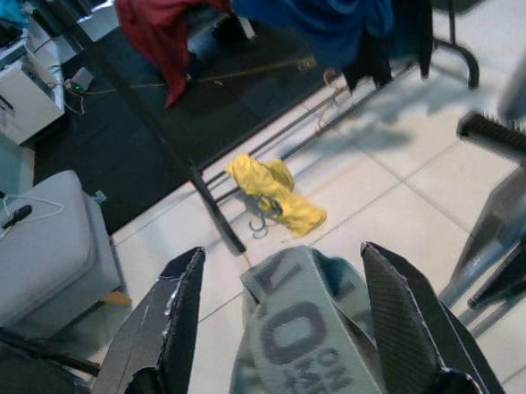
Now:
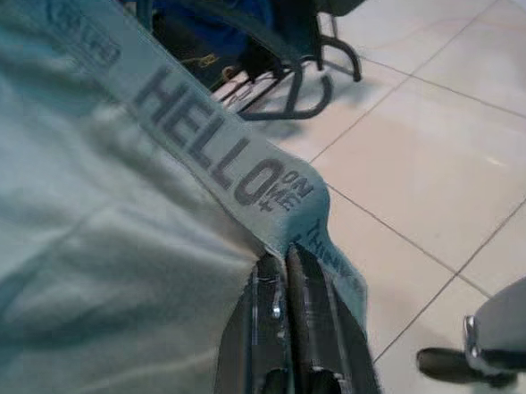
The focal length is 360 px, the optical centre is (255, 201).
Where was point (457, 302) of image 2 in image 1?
out of view
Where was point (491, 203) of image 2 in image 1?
out of view
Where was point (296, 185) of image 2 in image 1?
moved
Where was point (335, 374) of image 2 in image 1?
on the gripper
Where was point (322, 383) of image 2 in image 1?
on the gripper
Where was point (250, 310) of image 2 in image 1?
on the gripper
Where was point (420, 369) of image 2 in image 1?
out of view
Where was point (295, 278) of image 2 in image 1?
on the gripper
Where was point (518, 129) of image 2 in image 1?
out of view
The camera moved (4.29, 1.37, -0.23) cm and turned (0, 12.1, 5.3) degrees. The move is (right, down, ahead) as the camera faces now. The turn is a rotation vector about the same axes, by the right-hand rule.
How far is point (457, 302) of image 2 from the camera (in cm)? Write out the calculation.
Match in image 1: out of view, so can't triangulate
Depth by eye ~ 78.4 cm
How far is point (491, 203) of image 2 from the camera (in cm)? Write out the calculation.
Match in image 1: out of view, so can't triangulate
Depth by eye ~ 89.0 cm
